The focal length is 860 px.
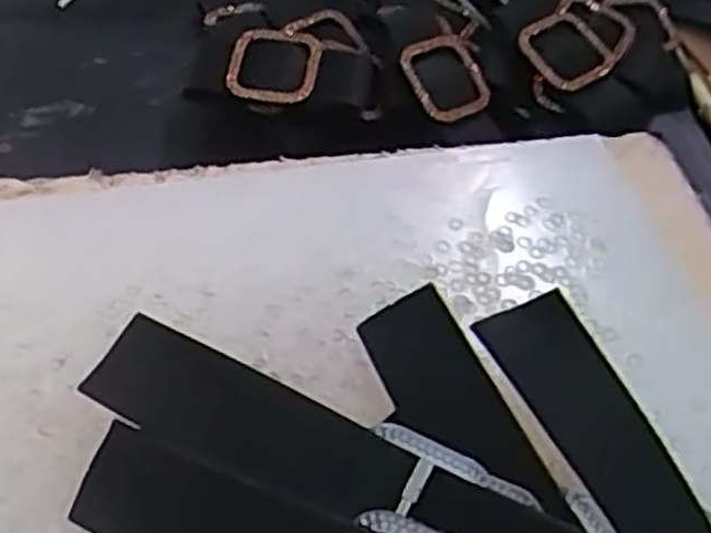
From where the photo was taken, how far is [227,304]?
0.194 meters

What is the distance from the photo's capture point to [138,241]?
0.205 m

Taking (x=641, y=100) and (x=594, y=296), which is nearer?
(x=594, y=296)

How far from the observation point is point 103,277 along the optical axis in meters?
0.194

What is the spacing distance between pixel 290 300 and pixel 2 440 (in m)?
0.066

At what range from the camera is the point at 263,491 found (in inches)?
5.89

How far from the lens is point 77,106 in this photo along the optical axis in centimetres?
29.2

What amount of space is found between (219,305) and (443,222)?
2.32 inches

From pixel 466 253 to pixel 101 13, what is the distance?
0.200 meters

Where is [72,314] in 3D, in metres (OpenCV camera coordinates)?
(-0.061, 0.010, 0.186)

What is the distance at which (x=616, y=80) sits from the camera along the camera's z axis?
0.294 meters

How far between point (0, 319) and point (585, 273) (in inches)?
5.27

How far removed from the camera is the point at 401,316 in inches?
7.27

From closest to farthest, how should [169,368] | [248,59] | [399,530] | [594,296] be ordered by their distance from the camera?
[399,530] < [169,368] < [594,296] < [248,59]

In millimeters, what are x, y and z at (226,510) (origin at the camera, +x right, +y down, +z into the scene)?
(-23, 42, 150)

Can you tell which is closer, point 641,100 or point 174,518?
point 174,518

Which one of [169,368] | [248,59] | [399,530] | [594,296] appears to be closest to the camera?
[399,530]

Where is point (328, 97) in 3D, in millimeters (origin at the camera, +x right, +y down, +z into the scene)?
(-8, -54, 273)

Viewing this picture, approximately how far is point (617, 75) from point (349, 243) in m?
0.142

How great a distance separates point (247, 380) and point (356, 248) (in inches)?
2.09

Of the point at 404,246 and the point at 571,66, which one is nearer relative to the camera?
the point at 404,246

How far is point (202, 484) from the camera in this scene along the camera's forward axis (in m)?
0.151

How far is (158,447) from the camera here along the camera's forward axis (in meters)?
0.156
